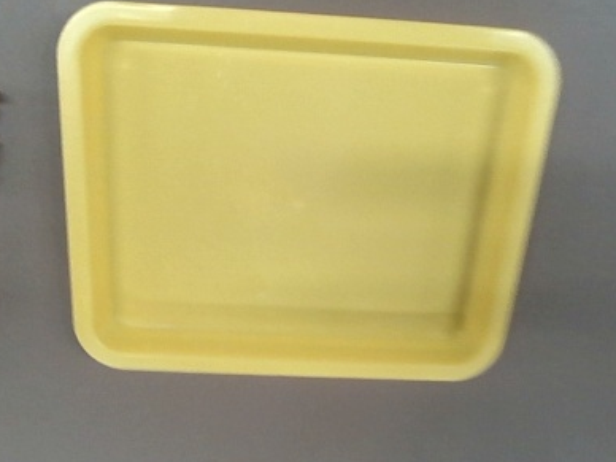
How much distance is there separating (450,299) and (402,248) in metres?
0.06

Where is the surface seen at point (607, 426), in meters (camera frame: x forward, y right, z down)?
(0.551, 0.269, 0.176)

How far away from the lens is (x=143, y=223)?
18.21 inches

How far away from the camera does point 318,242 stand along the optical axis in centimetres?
47.9

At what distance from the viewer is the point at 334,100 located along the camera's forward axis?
0.45 metres

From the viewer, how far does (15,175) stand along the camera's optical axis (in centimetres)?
44.6

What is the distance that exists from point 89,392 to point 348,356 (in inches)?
8.66

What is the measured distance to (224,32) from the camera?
1.353 feet

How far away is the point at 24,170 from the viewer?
44.5cm

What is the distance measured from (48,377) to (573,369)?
447 millimetres

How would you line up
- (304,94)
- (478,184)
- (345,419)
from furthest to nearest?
(345,419), (478,184), (304,94)

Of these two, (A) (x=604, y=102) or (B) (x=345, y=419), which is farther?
(B) (x=345, y=419)

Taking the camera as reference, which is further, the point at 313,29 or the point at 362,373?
the point at 362,373

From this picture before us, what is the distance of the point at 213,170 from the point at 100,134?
8.4cm

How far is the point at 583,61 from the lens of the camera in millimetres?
455

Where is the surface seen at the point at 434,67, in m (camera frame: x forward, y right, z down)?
(0.449, 0.089, -0.115)

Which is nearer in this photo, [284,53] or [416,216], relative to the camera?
[284,53]

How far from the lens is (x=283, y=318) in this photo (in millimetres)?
496

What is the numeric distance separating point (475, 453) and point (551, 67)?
1.094 feet

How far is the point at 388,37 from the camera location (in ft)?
1.39

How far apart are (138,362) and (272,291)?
11.8 cm

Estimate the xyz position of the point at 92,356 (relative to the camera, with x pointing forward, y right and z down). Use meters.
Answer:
(0.460, -0.166, 0.097)

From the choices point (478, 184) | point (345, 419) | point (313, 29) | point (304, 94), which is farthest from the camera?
point (345, 419)
